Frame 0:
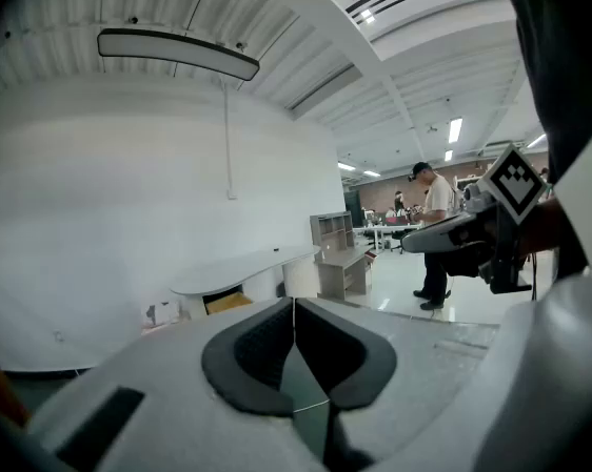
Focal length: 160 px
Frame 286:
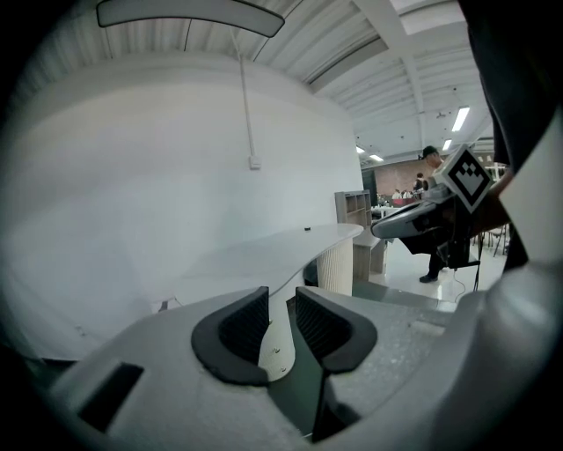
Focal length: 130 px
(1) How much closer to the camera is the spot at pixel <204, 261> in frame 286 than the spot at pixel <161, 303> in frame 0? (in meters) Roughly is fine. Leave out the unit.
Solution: 0.3
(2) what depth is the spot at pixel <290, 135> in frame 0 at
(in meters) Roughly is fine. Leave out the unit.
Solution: 1.9
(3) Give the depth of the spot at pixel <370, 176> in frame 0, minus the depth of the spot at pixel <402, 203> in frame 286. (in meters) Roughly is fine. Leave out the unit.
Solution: 1.8
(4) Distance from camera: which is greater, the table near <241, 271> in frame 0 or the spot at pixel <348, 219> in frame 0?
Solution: spot at pixel <348, 219> in frame 0
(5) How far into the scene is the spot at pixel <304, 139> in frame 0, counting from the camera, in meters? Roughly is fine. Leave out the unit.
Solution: 2.1
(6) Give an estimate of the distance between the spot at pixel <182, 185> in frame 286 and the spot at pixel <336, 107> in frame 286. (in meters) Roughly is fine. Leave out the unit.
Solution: 2.5
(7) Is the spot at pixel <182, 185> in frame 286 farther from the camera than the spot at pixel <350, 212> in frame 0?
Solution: No.
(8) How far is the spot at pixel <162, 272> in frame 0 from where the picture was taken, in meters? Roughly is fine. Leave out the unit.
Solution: 1.0
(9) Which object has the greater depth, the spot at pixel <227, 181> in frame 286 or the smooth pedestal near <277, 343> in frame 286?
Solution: spot at pixel <227, 181> in frame 286
